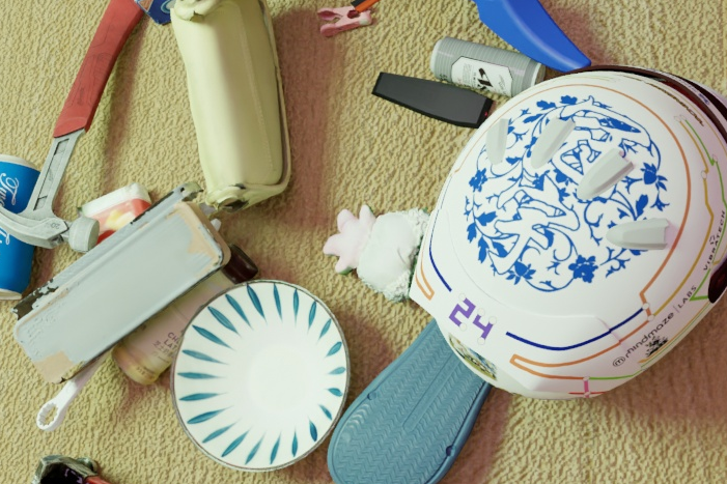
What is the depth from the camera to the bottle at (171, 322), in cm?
95.2
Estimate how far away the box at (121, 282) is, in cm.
92.6
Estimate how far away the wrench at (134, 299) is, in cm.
94.0
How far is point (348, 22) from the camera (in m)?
0.994
